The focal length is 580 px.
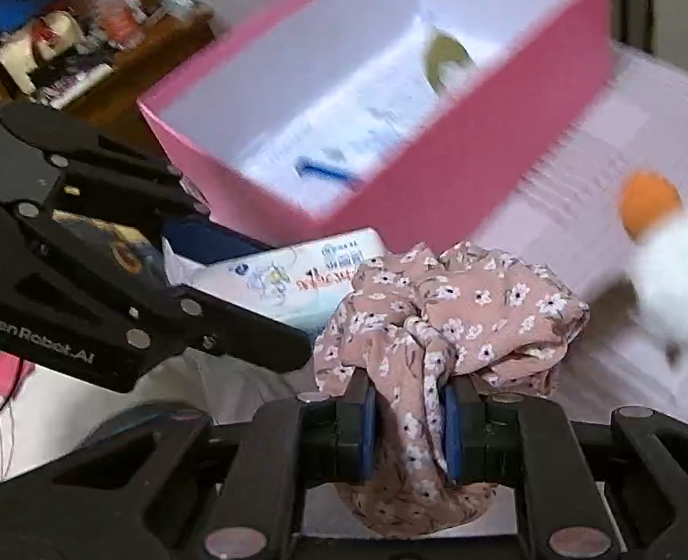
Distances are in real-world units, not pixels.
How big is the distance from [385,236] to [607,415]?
5.90 inches

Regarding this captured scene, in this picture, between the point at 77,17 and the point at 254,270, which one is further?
the point at 77,17

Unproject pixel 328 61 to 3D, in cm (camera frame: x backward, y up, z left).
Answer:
(-47.3, 18.5, 1.6)

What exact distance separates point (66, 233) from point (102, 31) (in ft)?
3.763

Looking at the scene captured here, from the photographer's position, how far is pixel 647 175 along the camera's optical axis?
31.8 centimetres

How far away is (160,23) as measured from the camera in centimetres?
111.1

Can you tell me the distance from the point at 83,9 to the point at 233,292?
1.211 m

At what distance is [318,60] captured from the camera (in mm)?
466

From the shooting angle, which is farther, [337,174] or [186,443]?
[337,174]

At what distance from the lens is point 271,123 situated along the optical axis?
1.532 feet

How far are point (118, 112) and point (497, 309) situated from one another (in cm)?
115.0

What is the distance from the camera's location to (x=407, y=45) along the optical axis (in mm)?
516

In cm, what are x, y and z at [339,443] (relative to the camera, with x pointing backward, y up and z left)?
(-10.0, -2.9, 0.1)

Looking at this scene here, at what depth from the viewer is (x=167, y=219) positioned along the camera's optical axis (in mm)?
228

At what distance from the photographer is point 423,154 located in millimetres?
290

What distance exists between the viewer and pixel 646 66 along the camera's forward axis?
0.420 meters

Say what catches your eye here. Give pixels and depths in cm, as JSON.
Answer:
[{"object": "pink floral fabric scrunchie", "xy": [454, 319], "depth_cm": 13.2}]

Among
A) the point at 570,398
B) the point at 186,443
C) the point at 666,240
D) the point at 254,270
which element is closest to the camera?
the point at 186,443
